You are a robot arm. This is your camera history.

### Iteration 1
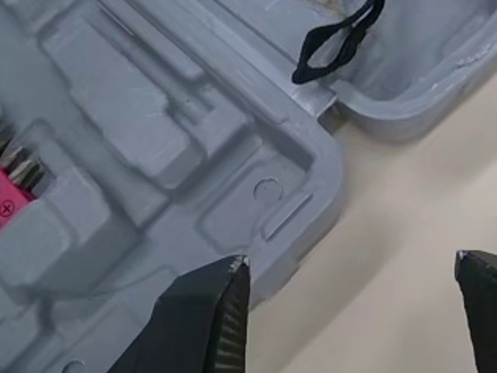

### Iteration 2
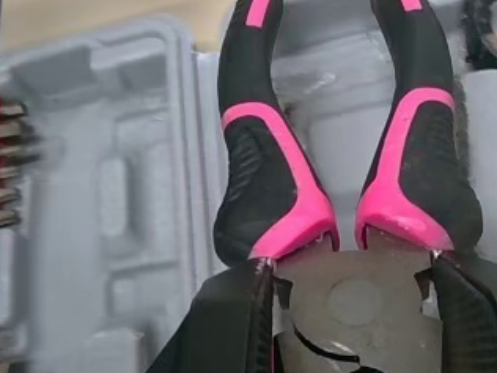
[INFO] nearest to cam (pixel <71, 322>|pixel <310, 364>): Pixel <310, 364>.
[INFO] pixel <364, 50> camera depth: 19.3 centimeters.
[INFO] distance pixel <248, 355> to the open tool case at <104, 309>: 11.5 centimeters.
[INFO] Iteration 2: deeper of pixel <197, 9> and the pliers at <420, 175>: Pixel <197, 9>.
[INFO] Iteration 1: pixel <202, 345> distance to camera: 7.0 centimeters.
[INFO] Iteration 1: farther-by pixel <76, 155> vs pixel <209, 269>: 9.1 centimeters.
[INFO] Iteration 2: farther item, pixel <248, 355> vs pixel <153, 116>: Pixel <153, 116>.
